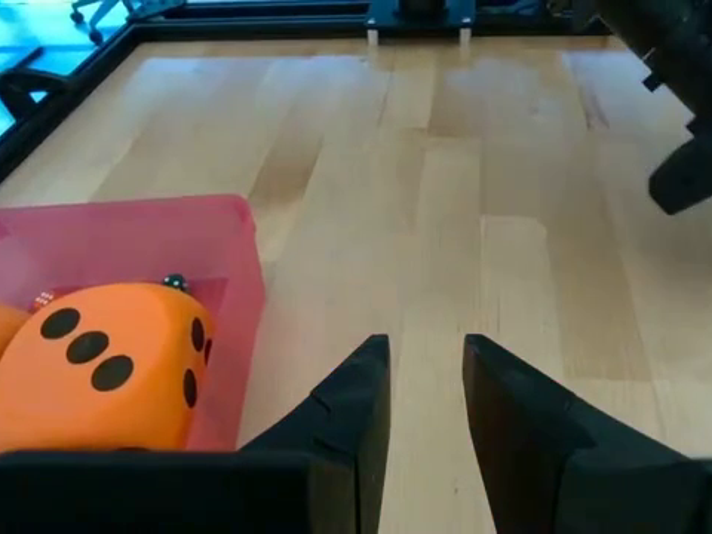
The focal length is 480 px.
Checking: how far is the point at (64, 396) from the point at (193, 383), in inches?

~2.1 in

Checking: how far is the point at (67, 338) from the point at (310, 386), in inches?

~5.2 in

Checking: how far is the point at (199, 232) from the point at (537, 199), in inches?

~10.4 in

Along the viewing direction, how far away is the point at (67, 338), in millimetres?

~226 mm

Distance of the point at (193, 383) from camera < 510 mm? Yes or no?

yes

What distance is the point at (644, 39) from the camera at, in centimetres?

~28.1 cm

